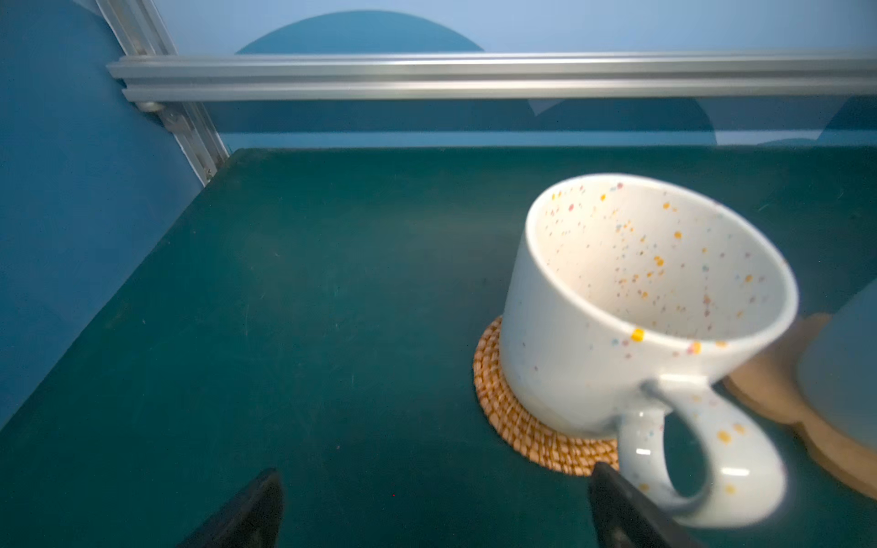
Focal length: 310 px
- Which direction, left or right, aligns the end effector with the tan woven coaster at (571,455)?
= right
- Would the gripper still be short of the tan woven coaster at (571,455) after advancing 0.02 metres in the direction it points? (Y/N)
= Y.
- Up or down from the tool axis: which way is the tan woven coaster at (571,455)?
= down
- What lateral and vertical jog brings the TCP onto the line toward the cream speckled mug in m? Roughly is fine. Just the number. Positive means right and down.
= (0.11, -0.03)
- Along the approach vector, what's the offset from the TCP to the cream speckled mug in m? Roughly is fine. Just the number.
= 0.07
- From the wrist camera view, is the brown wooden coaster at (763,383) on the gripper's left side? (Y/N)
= N.
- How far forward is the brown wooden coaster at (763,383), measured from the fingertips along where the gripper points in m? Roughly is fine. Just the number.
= 0.07
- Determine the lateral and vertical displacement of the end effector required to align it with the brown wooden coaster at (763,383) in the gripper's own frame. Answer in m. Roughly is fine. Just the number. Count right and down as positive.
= (0.19, 0.03)
